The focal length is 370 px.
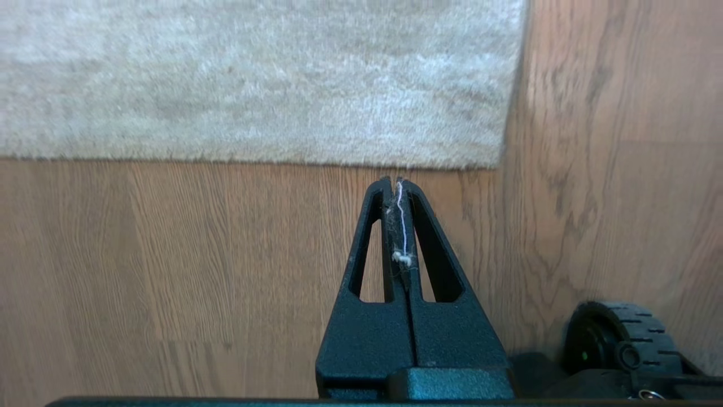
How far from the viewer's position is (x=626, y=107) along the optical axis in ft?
1.49

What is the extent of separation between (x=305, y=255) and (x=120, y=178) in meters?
0.27

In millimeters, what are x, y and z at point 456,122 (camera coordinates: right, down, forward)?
(112, -103, 437)

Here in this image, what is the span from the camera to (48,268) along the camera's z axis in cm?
53.3

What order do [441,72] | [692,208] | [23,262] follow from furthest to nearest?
[23,262] > [692,208] > [441,72]

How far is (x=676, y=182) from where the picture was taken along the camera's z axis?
480 millimetres

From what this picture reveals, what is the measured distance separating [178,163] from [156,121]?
0.06m

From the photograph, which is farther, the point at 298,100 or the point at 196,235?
the point at 196,235

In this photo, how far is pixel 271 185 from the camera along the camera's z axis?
0.49 m

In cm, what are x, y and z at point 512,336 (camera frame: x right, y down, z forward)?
(22.5, 19.1, 55.2)

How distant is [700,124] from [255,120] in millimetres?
555

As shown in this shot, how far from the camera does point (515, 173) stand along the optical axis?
0.48m

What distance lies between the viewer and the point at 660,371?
0.41 metres

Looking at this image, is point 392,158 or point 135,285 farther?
point 135,285

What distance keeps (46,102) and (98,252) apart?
20.8cm

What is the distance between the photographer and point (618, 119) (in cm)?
45.8

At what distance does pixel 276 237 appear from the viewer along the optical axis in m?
0.51

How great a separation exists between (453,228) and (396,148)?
141mm

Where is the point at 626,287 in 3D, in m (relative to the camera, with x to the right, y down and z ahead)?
(0.380, 0.112, 0.526)

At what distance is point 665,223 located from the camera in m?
0.50

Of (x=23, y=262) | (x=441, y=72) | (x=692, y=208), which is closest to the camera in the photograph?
(x=441, y=72)

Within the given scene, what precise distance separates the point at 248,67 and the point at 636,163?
50.4 centimetres

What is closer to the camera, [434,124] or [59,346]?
[434,124]
